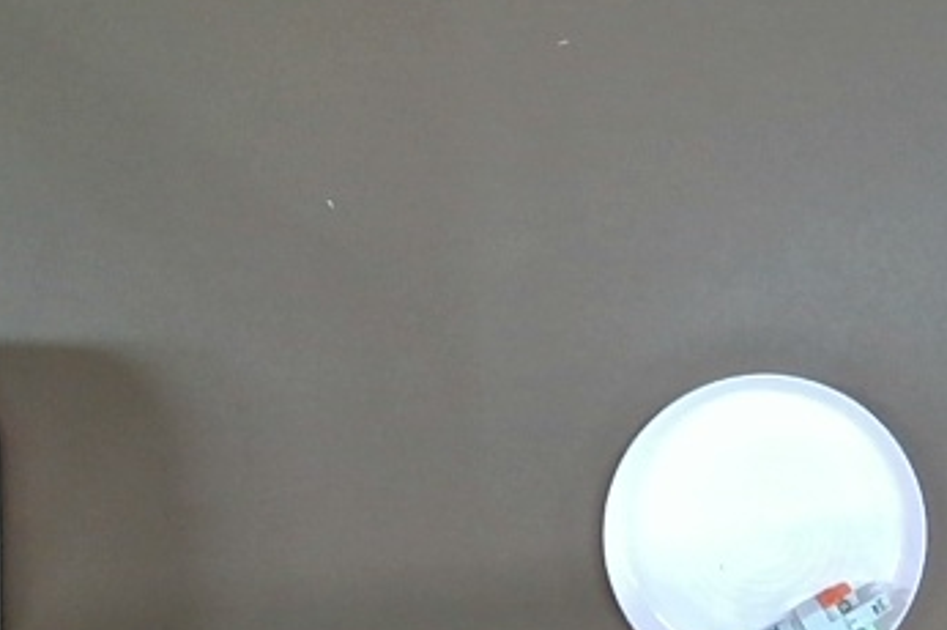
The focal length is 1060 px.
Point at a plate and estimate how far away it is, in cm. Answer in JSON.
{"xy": [764, 494], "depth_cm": 61.9}
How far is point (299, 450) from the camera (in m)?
0.635
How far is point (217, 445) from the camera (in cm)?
63.7
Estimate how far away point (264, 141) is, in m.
0.629
